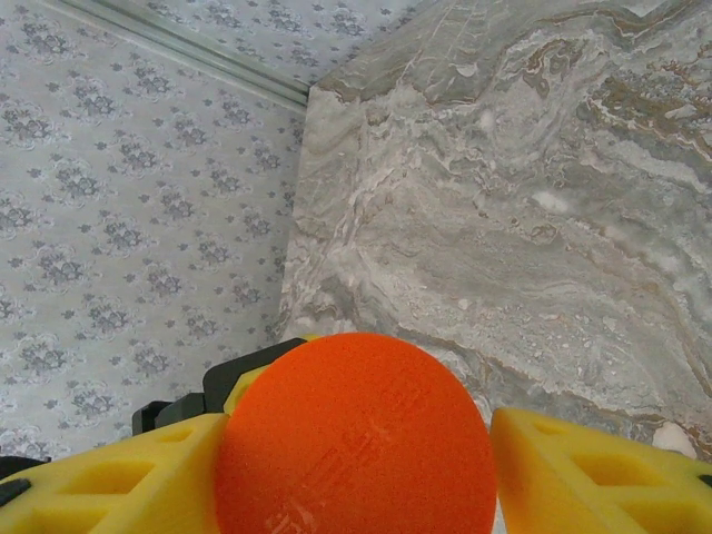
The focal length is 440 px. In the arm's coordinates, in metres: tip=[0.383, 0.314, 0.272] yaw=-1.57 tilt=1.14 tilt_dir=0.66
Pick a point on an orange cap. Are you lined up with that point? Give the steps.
Orange cap: pixel (357, 436)
Going straight down, the gripper lands at: (362, 432)
Gap right in the picture: about 0.014 m
Gap up in the picture: about -0.001 m
Picture right, in the arm's axes = (cos(yaw), sin(yaw)) = (cos(-1.57), sin(-1.57)) = (0.001, -1.000)
Picture up, in the arm's axes = (-sin(yaw), cos(yaw)) = (1.000, 0.001)
Move = gap right * picture right + gap up * picture up = 0.014 * (0.001, -1.000) + (-0.001) * (1.000, 0.001) = (-0.001, -0.014) m
Goal = tip + move = (0.383, 0.314) + (-0.001, -0.014) = (0.382, 0.300) m
Distance to move = sqrt((-0.001)^2 + (-0.014)^2) = 0.014 m
Lined up (within 0.02 m)? 0.014 < 0.02, so yes
